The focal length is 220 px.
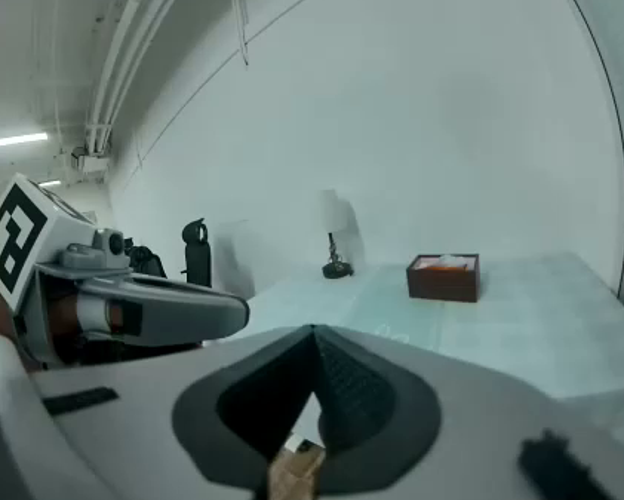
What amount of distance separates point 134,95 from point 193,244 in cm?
273.0

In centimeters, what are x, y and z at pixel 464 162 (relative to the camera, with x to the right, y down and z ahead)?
(54.2, -29.1, 65.5)

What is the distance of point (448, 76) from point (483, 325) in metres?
0.800

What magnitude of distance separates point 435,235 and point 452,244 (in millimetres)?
77

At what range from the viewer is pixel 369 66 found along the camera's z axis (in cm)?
69.7

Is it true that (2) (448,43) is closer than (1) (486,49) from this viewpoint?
No

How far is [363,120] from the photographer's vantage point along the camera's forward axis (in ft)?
2.623

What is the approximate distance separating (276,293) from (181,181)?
5.035ft

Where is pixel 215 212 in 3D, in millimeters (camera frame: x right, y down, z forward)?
(-728, -264, 1596)

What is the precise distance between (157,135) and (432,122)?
2537 millimetres

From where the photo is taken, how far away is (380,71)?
68.7 cm

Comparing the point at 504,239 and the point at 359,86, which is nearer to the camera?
the point at 504,239

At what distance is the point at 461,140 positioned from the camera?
0.632 m

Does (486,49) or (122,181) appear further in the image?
(122,181)

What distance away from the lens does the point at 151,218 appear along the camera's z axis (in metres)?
2.558

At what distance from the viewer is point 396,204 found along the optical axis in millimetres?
851

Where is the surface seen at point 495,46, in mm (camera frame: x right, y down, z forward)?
(633, -657, 430)

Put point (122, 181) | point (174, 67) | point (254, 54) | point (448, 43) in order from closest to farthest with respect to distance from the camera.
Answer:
point (448, 43), point (254, 54), point (174, 67), point (122, 181)

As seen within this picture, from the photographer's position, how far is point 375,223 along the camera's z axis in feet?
3.046

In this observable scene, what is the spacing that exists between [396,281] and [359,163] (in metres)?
0.494

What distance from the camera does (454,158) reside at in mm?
670

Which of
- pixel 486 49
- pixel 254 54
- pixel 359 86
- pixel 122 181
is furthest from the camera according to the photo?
pixel 122 181

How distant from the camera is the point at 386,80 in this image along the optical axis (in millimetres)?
691
